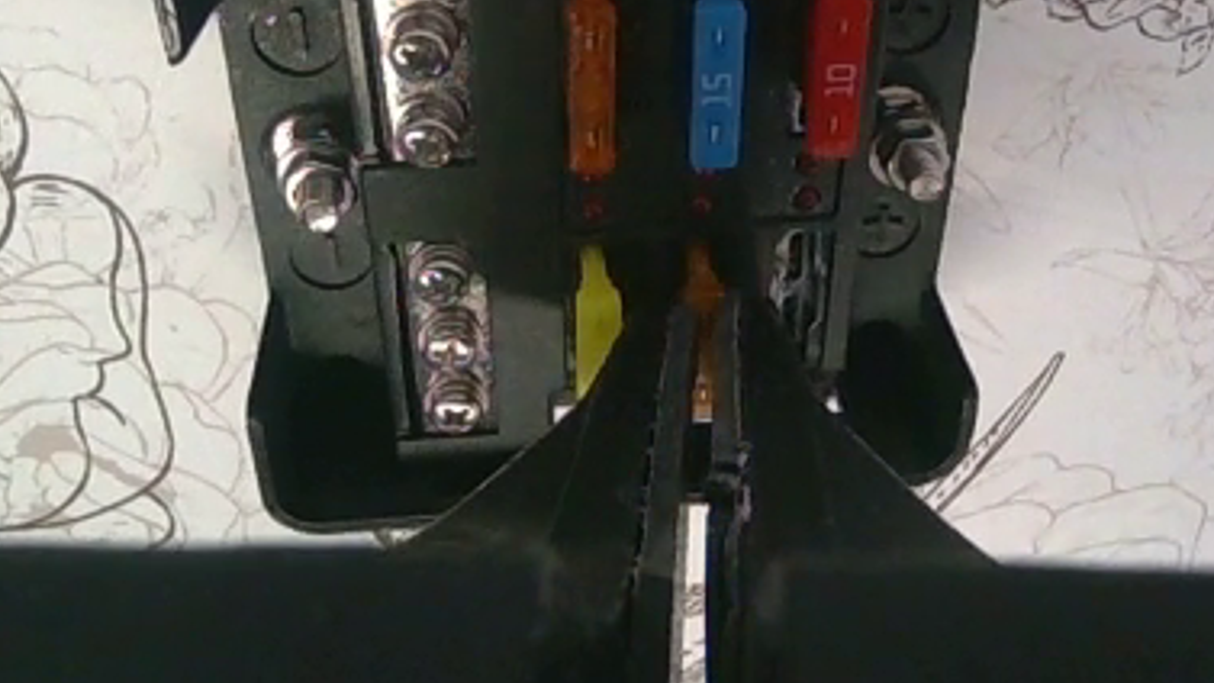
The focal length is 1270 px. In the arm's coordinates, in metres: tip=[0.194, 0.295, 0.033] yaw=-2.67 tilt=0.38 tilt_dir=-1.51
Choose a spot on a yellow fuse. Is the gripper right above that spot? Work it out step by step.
Yellow fuse: pixel (594, 288)
Going straight down, the gripper lands at: (639, 194)
Gap right in the image ~ -0.008 m
Gap up in the image ~ 0.006 m (measured in the arm's xy plane; from this camera angle, the point appears below the landing spot)
Image right, in the arm's axes = (cos(yaw), sin(yaw)) = (cos(-2.67), sin(-2.67)) = (-0.891, -0.454)
Image up, in the arm's axes = (-sin(yaw), cos(yaw)) = (0.454, -0.891)
Move = gap right * image right + gap up * image up = -0.008 * (-0.891, -0.454) + 0.006 * (0.454, -0.891) = (0.010, -0.002) m
Goal = tip + move = (0.194, 0.295) + (0.010, -0.002) = (0.204, 0.293) m
Distance to move = sqrt(0.010**2 + (-0.002)**2) = 0.010 m
Lined up (within 0.02 m)? 0.010 < 0.02, so yes
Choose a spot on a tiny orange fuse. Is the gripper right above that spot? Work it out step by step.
Tiny orange fuse: pixel (594, 20)
Going straight down, the gripper lands at: (639, 194)
Gap right in the image ~ -0.006 m
Gap up in the image ~ 0.039 m
Image right, in the arm's axes = (cos(yaw), sin(yaw)) = (cos(-2.67), sin(-2.67)) = (-0.891, -0.454)
Image up, in the arm's axes = (-sin(yaw), cos(yaw)) = (0.454, -0.891)
Move = gap right * image right + gap up * image up = -0.006 * (-0.891, -0.454) + 0.039 * (0.454, -0.891) = (0.023, -0.032) m
Goal = tip + move = (0.194, 0.295) + (0.023, -0.032) = (0.217, 0.263) m
Distance to move = sqrt(0.023**2 + (-0.032)**2) = 0.039 m
Lined up (within 0.02 m)? 0.039 >= 0.02, so no
